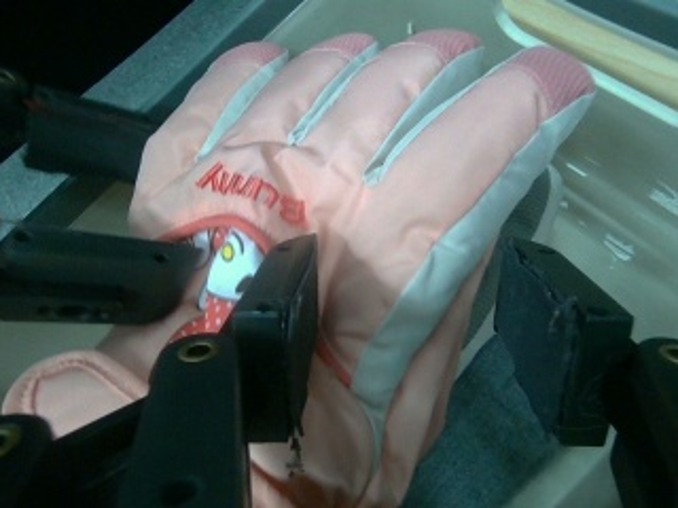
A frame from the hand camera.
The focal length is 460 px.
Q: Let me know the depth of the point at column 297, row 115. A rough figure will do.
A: 4 in
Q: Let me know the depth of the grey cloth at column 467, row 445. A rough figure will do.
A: 6 in
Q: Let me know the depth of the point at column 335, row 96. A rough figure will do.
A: 5 in
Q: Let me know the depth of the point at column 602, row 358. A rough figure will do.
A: 3 in
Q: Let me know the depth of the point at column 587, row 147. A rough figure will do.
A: 7 in
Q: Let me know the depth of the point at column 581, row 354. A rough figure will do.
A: 3 in
